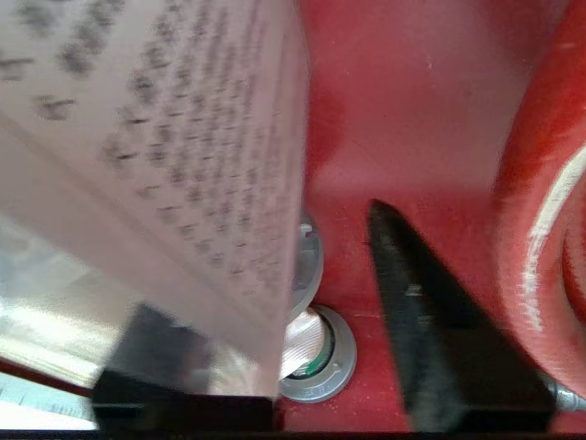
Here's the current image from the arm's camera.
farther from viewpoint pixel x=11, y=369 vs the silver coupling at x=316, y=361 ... the silver coupling at x=316, y=361
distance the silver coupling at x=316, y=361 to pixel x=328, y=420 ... 7 centimeters
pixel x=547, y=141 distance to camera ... 9 centimeters
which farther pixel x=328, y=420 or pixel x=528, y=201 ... pixel x=328, y=420
